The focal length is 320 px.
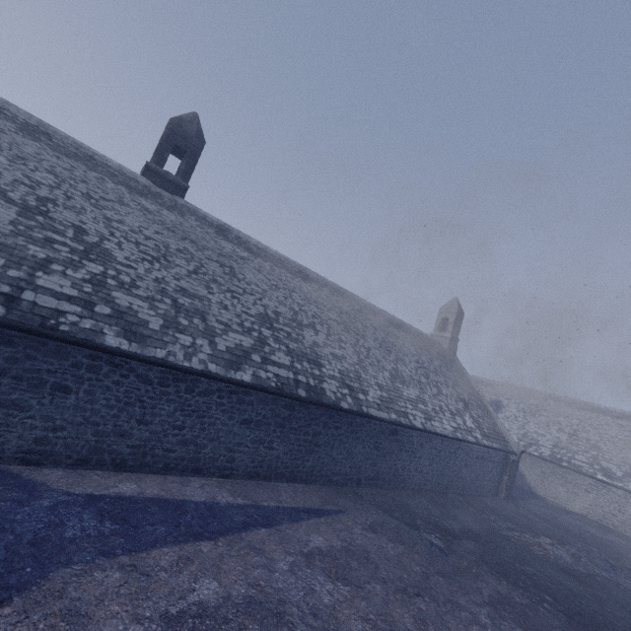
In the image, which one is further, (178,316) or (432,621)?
(178,316)

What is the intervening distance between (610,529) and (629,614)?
654 inches

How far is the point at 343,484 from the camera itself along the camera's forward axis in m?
12.2

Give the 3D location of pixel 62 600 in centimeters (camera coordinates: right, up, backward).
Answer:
(-339, -383, -423)

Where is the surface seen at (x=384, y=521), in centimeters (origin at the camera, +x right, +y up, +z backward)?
(223, -670, -1029)

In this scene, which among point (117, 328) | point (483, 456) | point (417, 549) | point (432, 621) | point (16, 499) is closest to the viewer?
point (16, 499)

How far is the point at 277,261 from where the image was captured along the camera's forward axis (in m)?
16.7

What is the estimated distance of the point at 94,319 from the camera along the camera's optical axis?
7.59 m

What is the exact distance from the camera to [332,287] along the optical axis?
62.6ft

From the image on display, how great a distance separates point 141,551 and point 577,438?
111ft

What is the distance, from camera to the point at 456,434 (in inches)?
648

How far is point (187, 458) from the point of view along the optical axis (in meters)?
8.76

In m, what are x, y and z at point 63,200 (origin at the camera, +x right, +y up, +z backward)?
(-7.69, 3.51, -9.63)

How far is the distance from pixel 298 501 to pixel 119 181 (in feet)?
43.8

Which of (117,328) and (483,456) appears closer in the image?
(117,328)

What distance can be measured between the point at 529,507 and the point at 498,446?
4.77 m

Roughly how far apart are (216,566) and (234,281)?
9315 mm

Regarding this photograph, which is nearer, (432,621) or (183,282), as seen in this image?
(432,621)

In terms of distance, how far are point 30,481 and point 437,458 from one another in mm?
15492

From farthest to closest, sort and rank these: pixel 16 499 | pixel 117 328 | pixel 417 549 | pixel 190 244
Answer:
pixel 190 244
pixel 417 549
pixel 117 328
pixel 16 499

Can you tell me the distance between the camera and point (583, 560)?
13.1m

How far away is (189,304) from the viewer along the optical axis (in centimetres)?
1017

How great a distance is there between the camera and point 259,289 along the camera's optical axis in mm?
13625
